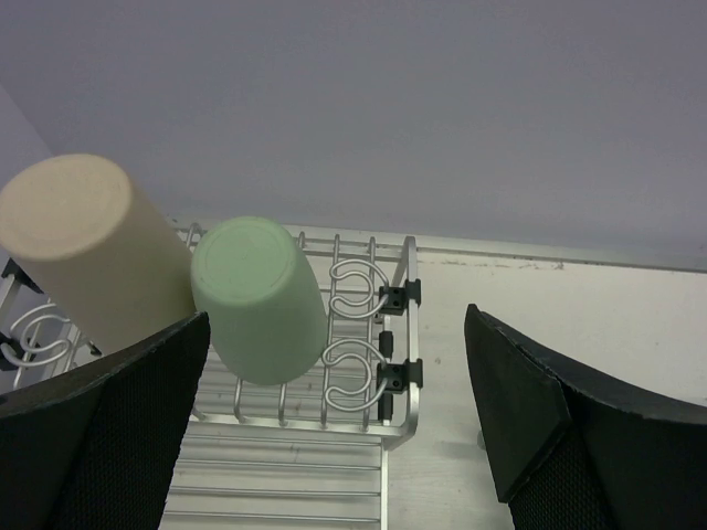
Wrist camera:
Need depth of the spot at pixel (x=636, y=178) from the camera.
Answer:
52.7 centimeters
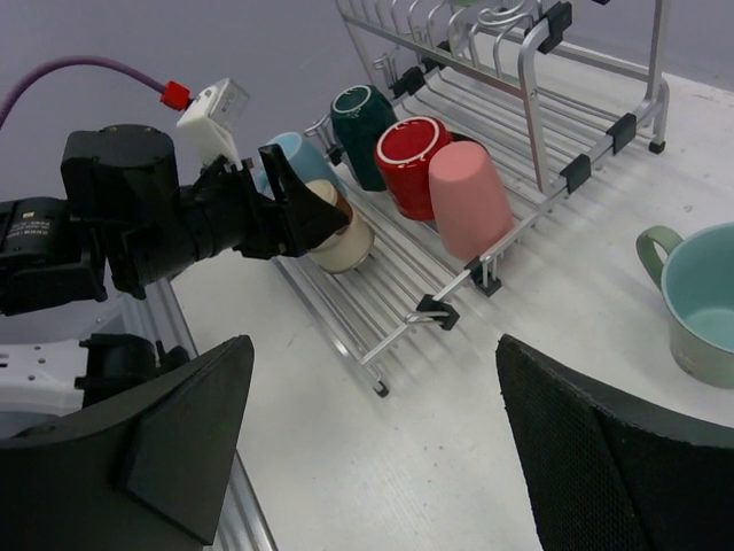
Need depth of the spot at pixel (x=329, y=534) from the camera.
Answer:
42.6 centimeters
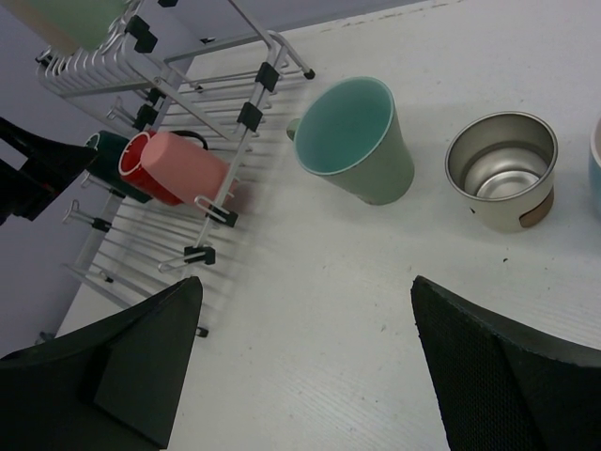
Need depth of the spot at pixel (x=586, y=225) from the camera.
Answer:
30.1 centimeters
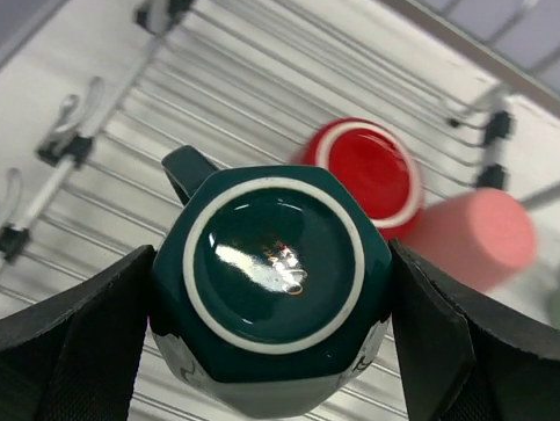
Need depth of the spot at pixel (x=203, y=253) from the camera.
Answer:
12.1 centimeters
